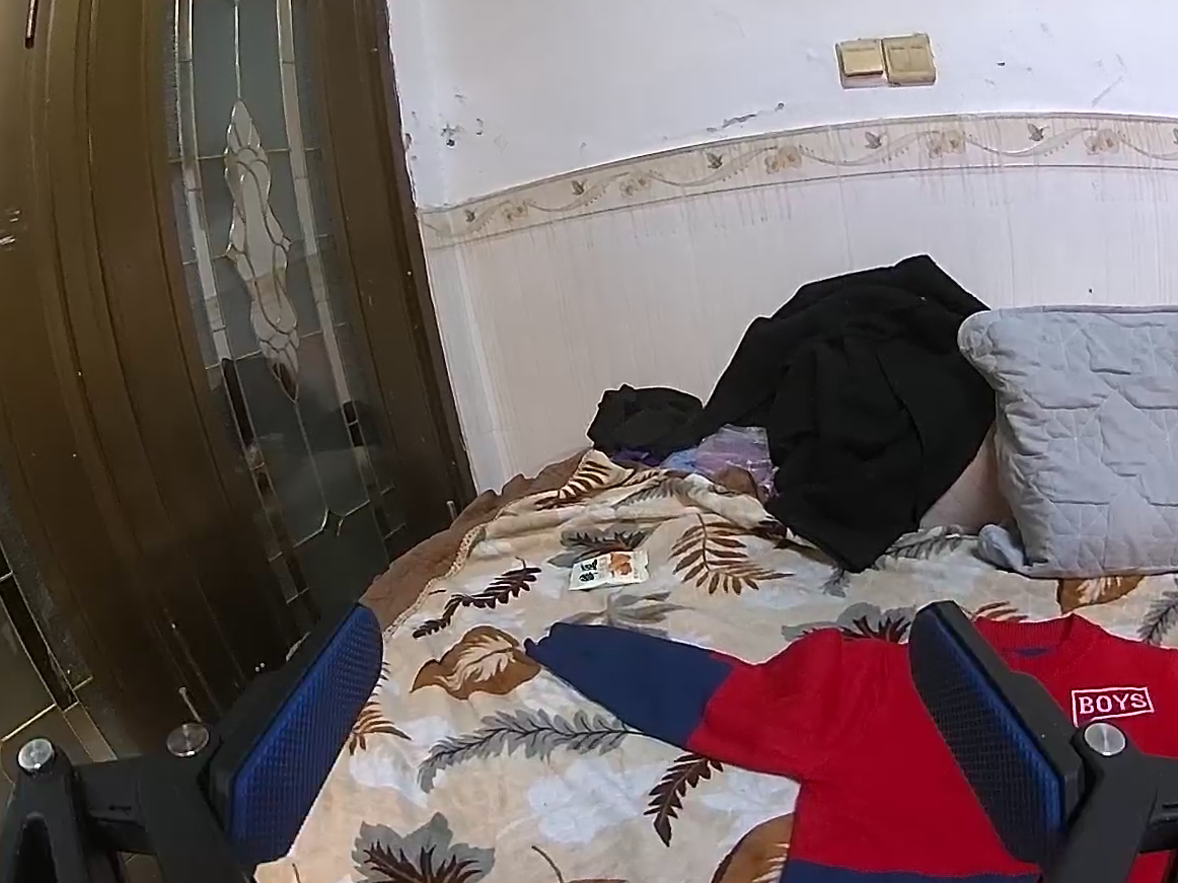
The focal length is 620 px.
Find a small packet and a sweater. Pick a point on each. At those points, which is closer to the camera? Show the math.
Small packet: pixel (607, 572), depth ≈ 79.4 cm
Sweater: pixel (858, 754), depth ≈ 44.6 cm
Comparison: 44.6 < 79.4
Closer to the camera: sweater
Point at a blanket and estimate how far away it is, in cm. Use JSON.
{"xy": [491, 845], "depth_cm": 40.0}
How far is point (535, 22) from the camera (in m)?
1.125
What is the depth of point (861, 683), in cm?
51.2
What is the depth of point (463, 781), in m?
0.468
